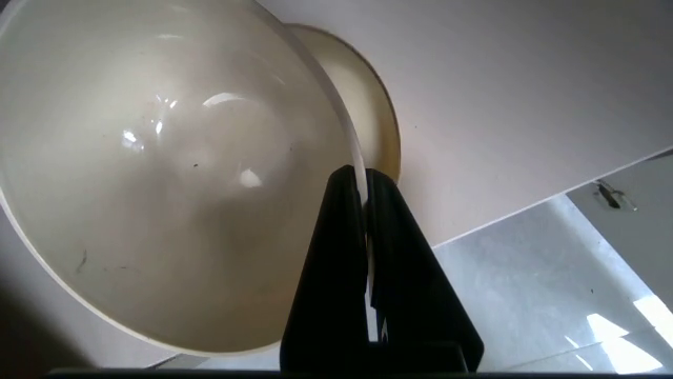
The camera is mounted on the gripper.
**Question:** Give the depth of the point at column 510, row 84 relative to the camera. Answer in centimetres. Round it.
**Answer:** About 20 cm.

**Question:** Which of the point at column 655, row 267 or the point at column 501, row 284 is the shorter distance from the camera?
**Answer:** The point at column 655, row 267.

**Question:** Any idea how far the point at column 504, row 274 is from the point at column 501, row 284, in centimetres? Round it.
**Answer:** About 2 cm.

**Question:** In this picture, how far from the camera is the point at column 504, row 274, in centimetres? Round it.
**Answer:** About 55 cm.

**Question:** What's the depth of the point at column 553, row 275 in this frame, in centimetres? Round it.
**Answer:** About 53 cm.

**Question:** Which is further into the scene, the point at column 531, row 117 or the point at column 496, row 282?
**Answer:** The point at column 496, row 282.

